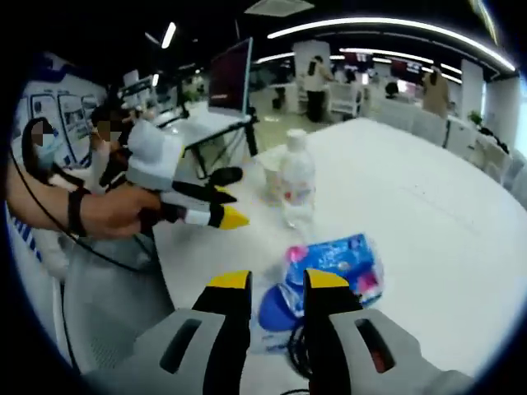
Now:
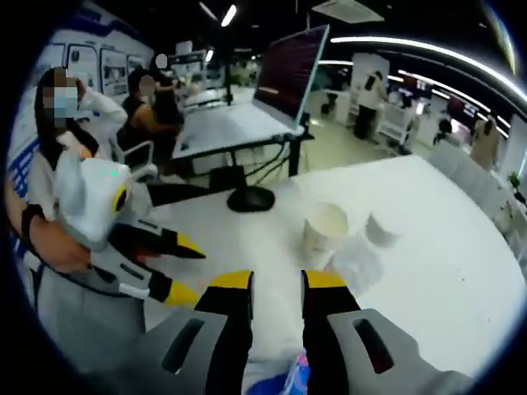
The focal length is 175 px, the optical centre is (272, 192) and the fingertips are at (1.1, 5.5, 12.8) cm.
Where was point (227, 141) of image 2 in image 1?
[198, 137]
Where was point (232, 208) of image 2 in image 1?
[213, 186]
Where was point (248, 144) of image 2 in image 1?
[211, 136]
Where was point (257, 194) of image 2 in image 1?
[228, 171]
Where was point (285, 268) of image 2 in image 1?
[261, 213]
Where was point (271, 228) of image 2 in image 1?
[244, 192]
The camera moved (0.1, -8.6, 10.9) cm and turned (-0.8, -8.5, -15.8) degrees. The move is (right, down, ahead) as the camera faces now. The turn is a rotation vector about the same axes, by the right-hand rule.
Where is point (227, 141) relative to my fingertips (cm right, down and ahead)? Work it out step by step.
Match in image 1: (198, 137)
Lens distortion: too large to triangulate
Depth ≈ 30.1 cm
Right of the camera ≈ -8.2 cm
Down from the camera ≈ -9.4 cm
Offset = (right, down, depth) − fingertips = (-8.2, -9.4, 30.1) − (1.1, 5.5, 12.8) = (-9.3, -14.9, 17.3) cm
Between the fingers? no
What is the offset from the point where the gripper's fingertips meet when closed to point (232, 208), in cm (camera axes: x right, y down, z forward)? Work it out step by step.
Match in image 1: (213, 186)
Lens distortion: small
Without the rotation = (213, 186) rotated by (0.8, 8.5, 15.8) degrees = (244, 172)
Disparity in y = 172 − 208 = -36 px
Pixels from centre = 172 − 192 = -20 px
Depth = (focal length × move down − pixels from centre × move ahead) / disparity = (175 × (-8.6) − (-20) × 10.9) / (-36) = (-1505 − (-218)) / (-36) = -1287 / (-36) = 35.8 cm
Right of the camera ≈ -8.3 cm
Down from the camera ≈ 3.4 cm
Offset = (right, down, depth) − fingertips = (-8.3, 3.4, 35.8) − (1.1, 5.5, 12.8) = (-9.4, -2.1, 23.0) cm
Between the fingers? no
